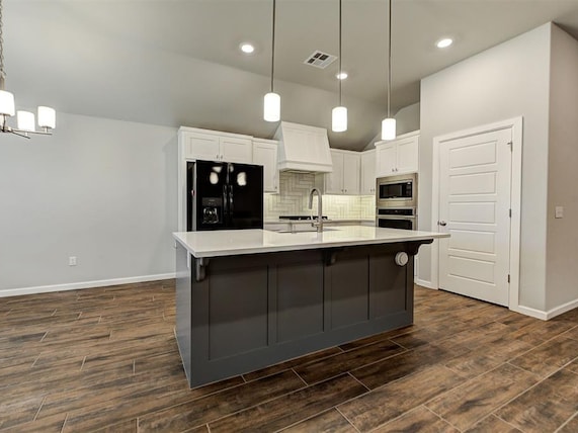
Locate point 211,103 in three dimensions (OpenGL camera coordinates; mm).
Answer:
(-1140, 1641, -4228)

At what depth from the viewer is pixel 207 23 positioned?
2.87 meters

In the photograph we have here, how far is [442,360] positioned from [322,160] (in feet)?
12.1

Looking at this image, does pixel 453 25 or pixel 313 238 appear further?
pixel 453 25

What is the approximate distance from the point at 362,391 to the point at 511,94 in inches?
132

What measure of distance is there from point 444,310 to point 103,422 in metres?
3.12

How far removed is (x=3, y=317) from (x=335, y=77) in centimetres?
476

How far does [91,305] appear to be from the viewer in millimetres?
3296

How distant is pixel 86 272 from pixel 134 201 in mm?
1168

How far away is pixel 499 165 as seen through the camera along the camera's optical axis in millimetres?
3269

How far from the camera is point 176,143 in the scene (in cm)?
457

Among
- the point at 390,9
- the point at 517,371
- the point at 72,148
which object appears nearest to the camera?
the point at 517,371

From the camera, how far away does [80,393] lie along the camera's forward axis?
172cm

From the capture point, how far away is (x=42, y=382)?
181 cm

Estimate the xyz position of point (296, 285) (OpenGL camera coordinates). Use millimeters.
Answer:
(48, -506, -2132)

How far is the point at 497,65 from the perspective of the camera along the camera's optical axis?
3.28 m

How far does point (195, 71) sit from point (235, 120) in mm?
1036

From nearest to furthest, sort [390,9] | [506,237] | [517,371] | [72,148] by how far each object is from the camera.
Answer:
1. [517,371]
2. [390,9]
3. [506,237]
4. [72,148]

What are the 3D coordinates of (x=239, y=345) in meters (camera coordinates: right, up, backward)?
(-0.33, -0.86, -1.93)

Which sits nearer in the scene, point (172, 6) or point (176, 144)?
point (172, 6)

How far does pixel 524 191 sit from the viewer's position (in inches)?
121

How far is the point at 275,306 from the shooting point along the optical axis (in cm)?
206

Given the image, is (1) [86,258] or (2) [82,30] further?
(1) [86,258]
